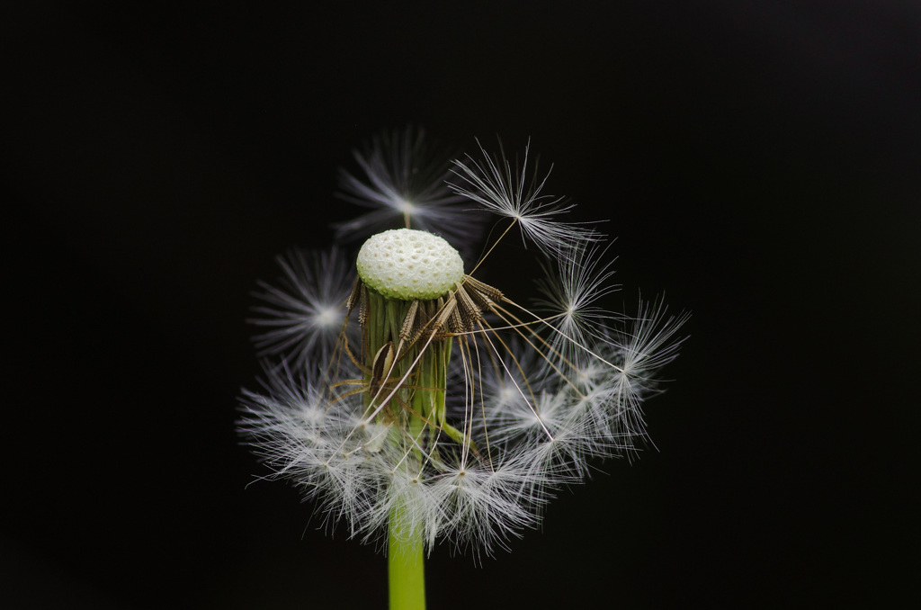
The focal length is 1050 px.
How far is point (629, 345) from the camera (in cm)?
10.6
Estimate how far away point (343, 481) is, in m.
0.102
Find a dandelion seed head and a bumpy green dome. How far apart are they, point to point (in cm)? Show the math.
Dandelion seed head: pixel (446, 363), depth: about 9.9 cm
Bumpy green dome: pixel (409, 264), depth: about 9.2 cm
Offset in the image plane: about 1.0 cm
Depth offset = 9.9 - 9.2 = 0.7 cm
Distance = sqrt(offset in the image plane^2 + depth offset^2) = sqrt(1.0^2 + 0.7^2) = 1.2 cm
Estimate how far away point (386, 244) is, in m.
0.093
